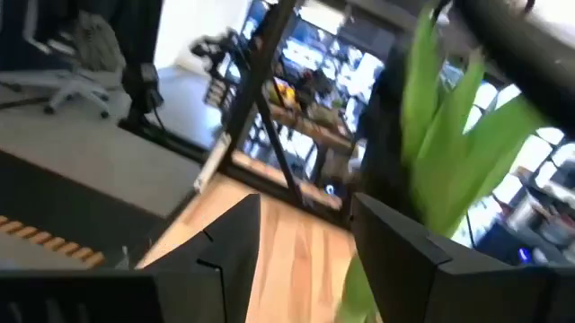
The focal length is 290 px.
Q: Please report how much more distance separates the camera from the surface at (253, 117) than from the surface at (206, 234). [cm] Digits only.
A: 63.2
Q: What distance separates the surface at (526, 220) from the camera, in cm? Digits only.
A: 349.4
Q: What's the 3D distance the surface at (361, 213) to the surface at (526, 220), in cm? Digits only.
A: 449.3
Q: Find the distance between the surface at (35, 136) and the camera. [cm] Digits only.
A: 191.9
Q: The surface at (30, 239) is how far from the camera, in cm? Digits only.
A: 127.7
